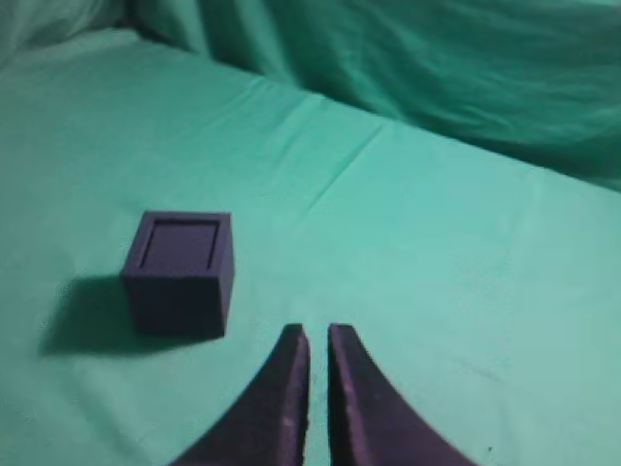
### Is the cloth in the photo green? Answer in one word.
Yes

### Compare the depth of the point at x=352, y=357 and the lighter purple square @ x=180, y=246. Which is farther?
the lighter purple square @ x=180, y=246

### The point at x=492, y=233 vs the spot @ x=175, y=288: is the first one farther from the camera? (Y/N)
Y

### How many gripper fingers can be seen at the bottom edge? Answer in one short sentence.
There are two gripper fingers.

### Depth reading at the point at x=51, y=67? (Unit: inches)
34.5 inches

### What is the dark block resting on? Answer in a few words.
A sheet of cloth

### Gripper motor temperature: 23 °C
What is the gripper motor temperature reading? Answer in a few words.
23 °C

